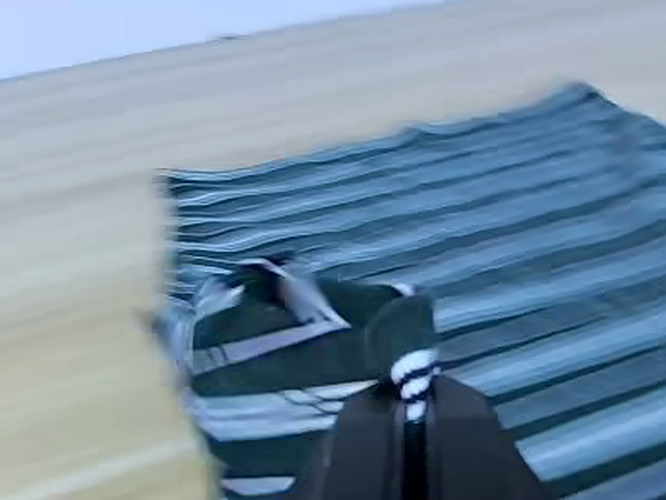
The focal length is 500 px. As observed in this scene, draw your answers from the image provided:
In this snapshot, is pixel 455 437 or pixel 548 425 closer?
pixel 455 437

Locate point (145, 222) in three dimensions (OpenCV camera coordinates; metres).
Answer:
(-0.108, -0.014, 0.322)

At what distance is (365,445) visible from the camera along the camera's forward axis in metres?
0.07

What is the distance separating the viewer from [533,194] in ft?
0.85

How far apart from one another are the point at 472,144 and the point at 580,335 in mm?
189

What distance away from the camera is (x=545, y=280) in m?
0.20

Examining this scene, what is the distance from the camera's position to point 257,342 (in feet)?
0.60

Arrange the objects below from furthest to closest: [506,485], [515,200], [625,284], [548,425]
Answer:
[515,200] > [625,284] > [548,425] > [506,485]

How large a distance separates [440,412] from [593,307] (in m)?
0.13

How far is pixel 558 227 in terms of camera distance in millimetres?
229

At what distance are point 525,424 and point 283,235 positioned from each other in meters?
0.16

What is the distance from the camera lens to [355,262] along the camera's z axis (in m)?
0.23

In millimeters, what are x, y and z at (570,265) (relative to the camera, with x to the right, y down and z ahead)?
(100, 6, 204)

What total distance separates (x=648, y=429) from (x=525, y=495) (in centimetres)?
9.8

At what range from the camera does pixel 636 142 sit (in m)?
0.28

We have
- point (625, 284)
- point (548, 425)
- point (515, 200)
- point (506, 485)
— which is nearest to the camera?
point (506, 485)

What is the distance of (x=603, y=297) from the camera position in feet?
0.60

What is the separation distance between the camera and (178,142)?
0.44 metres

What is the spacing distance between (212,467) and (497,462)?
0.11 metres

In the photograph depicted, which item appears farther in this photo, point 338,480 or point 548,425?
point 548,425

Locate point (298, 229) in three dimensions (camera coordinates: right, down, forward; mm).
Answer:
(-17, -10, 268)

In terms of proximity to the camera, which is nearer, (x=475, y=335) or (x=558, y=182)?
(x=475, y=335)

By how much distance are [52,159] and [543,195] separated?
14.60 inches
